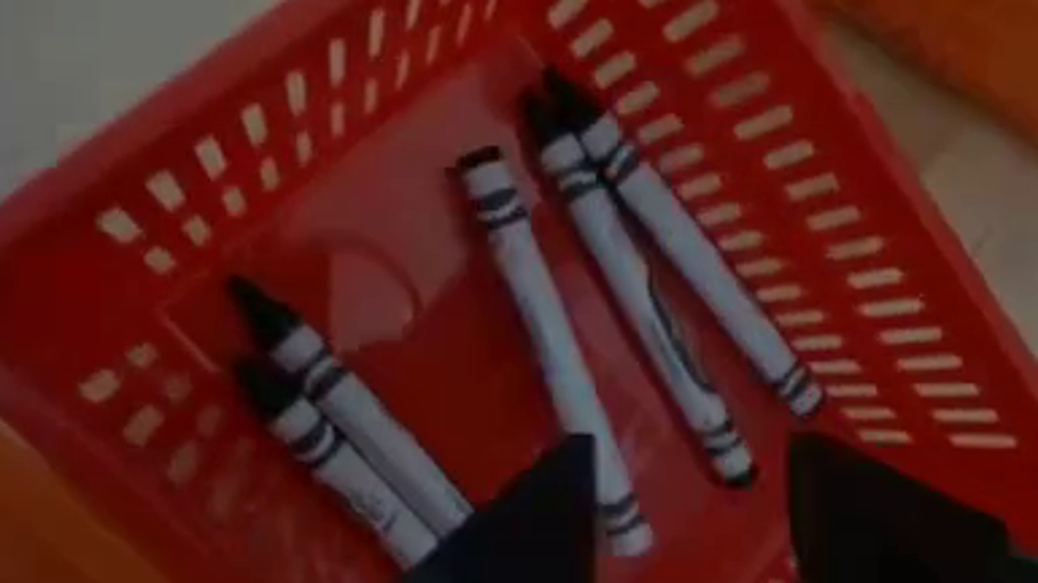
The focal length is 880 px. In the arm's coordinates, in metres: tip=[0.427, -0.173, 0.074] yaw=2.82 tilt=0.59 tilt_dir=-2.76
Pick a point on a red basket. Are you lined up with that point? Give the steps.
Red basket: at (76, 252)
Spot straight below the gripper: (504, 418)
Offset right in the image ~ -0.070 m
Offset up in the image ~ 0.027 m
Image right, in the arm's axes = (cos(yaw), sin(yaw)) = (cos(2.82), sin(2.82)) = (-0.949, 0.316)
Image up, in the arm's axes = (-sin(yaw), cos(yaw)) = (-0.316, -0.949)
Move = offset right * image right + offset up * image up = -0.070 * (-0.949, 0.316) + 0.027 * (-0.316, -0.949) = (0.058, -0.048) m
New position = tip + move = (0.427, -0.173) + (0.058, -0.048) = (0.485, -0.221) m
Length of the move = sqrt(0.058**2 + (-0.048)**2) = 0.075 m
Lined up (within 0.02 m)? 0.075 >= 0.02, so no
